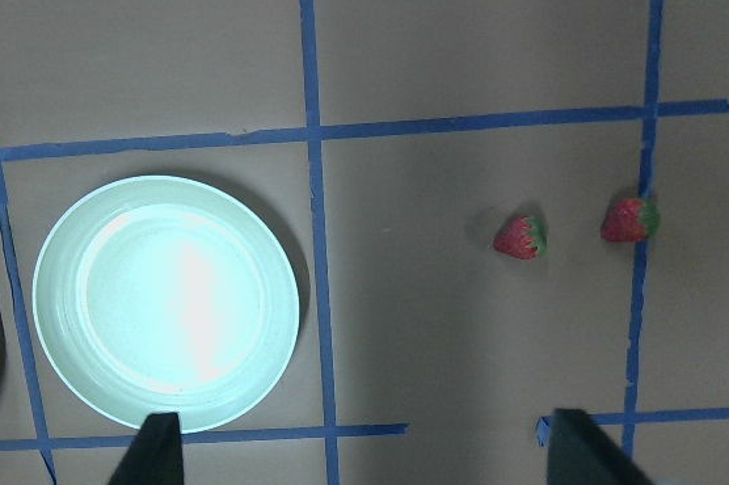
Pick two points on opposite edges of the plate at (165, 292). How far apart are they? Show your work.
Physical size ~ 19.7 cm
Edge pixels: (33, 304), (298, 304)
Size in the image = 298 - 33 = 265 px
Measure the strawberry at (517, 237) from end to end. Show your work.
Physical size ~ 3.3 cm
Edge pixels: (496, 237), (544, 237)
Size in the image = 544 - 496 = 48 px
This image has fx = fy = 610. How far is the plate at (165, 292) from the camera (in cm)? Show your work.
Distance from the camera = focal length * physical size / size in the image = 610 * 19.7 / 265 = 45.3 cm
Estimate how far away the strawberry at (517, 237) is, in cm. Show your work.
Distance from the camera = focal length * physical size / size in the image = 610 * 3.3 / 48 = 41.9 cm
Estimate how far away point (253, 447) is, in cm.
50.2
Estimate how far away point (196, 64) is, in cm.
43.0
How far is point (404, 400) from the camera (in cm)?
48.8
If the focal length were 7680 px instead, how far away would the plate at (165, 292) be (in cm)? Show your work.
Distance from the camera = focal length * physical size / size in the image = 7680 * 19.7 / 265 = 570.9 cm
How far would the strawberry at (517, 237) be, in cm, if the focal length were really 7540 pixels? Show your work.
Distance from the camera = focal length * physical size / size in the image = 7540 * 3.3 / 48 = 518.4 cm
